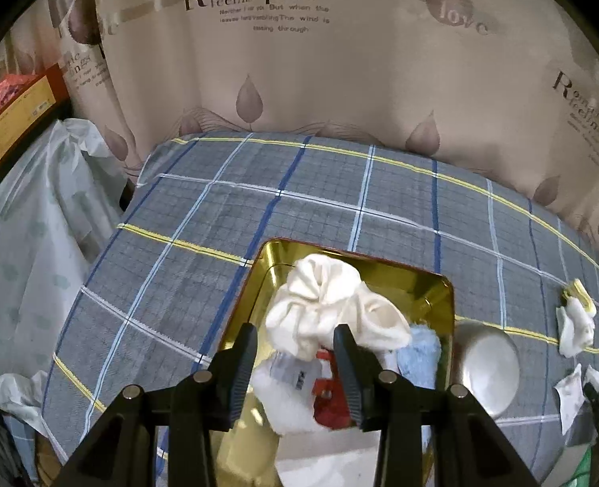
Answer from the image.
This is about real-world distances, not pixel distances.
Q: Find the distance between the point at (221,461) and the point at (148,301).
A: approx. 18.3 centimetres
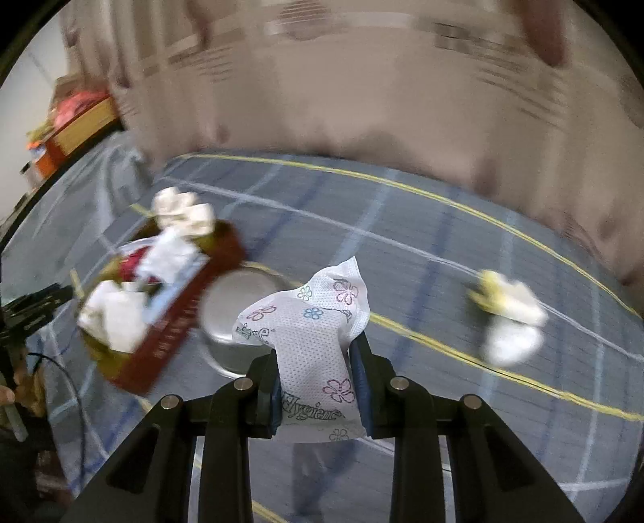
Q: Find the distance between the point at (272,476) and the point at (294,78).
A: approx. 51.7 centimetres
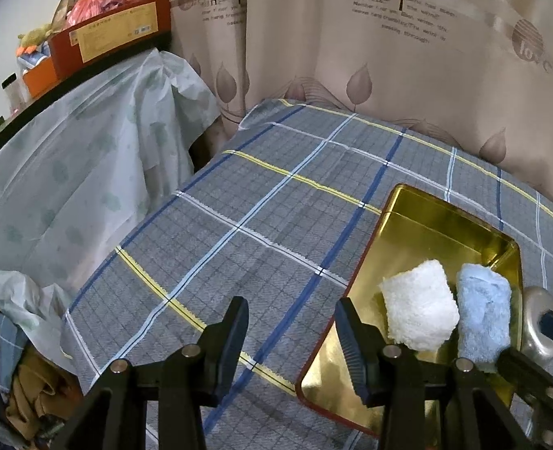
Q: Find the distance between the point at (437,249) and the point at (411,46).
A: approx. 33.5 centimetres
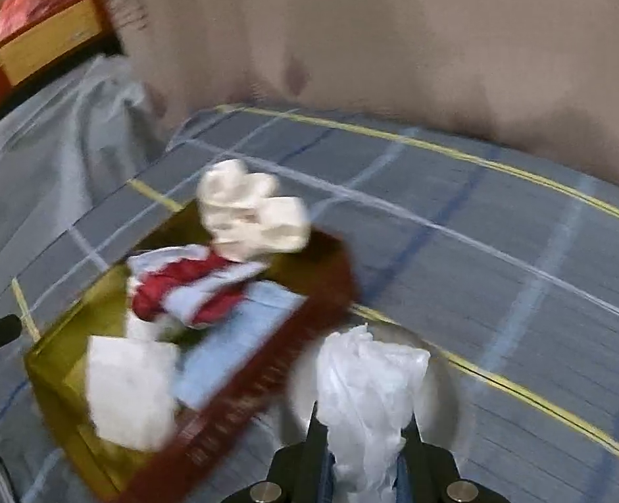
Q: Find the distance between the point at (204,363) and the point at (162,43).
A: approx. 54.9 centimetres
